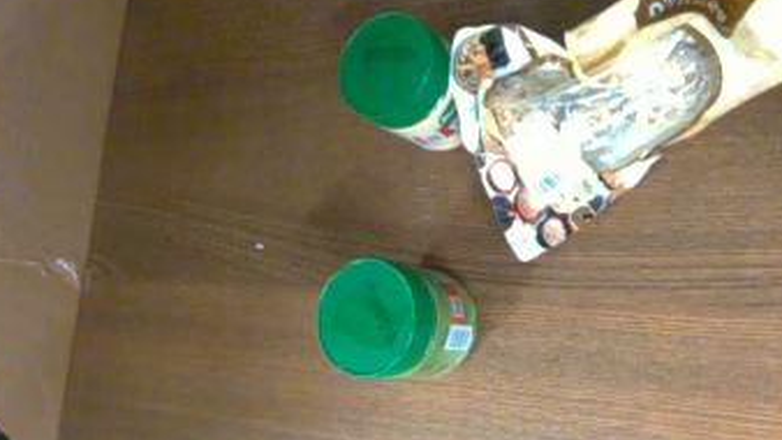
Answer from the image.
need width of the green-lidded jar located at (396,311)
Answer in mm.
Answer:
Roughly 62mm.
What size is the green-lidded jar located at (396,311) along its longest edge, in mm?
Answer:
I'd guess 95mm.
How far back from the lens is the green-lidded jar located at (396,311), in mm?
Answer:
Depth: 410mm.
